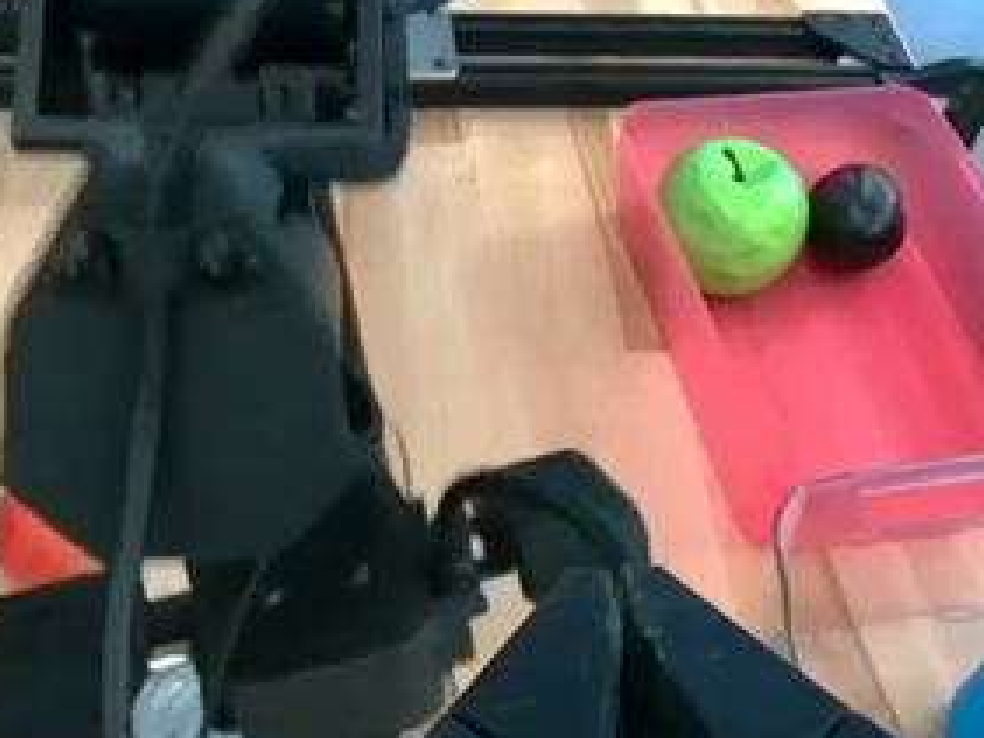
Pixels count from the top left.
Input: To push the green apple off the farther of the photo's left and right edges, which side of it do I poke, right or left?
Output: right
Input: Which direction of camera yaw, left or right, would take the green apple farther from the middle of the image?
Output: left
